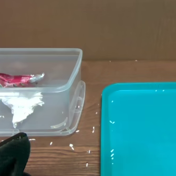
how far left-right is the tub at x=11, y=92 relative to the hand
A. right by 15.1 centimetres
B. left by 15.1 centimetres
B
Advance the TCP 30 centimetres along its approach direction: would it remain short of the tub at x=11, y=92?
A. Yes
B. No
B
